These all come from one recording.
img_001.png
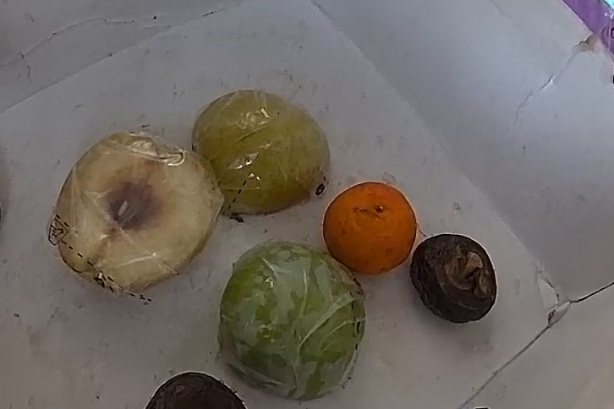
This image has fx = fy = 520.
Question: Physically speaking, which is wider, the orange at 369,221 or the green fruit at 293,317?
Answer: the green fruit

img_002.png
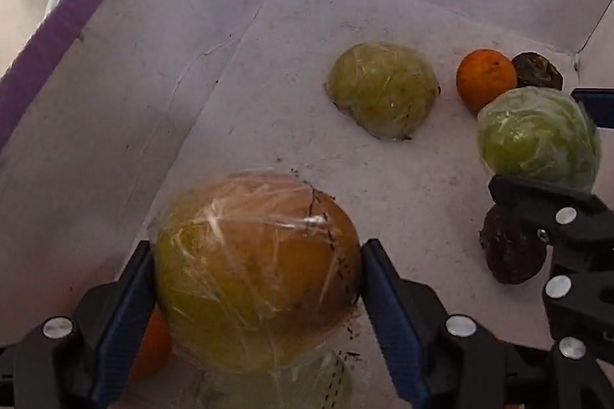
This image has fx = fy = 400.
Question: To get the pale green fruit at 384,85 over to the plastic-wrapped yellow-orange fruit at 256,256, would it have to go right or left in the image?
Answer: left

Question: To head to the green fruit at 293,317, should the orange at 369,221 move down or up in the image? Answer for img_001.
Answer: down

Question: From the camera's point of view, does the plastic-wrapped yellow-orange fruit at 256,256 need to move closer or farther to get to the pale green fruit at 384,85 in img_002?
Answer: farther

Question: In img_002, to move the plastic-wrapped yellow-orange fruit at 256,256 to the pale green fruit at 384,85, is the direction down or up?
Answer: up

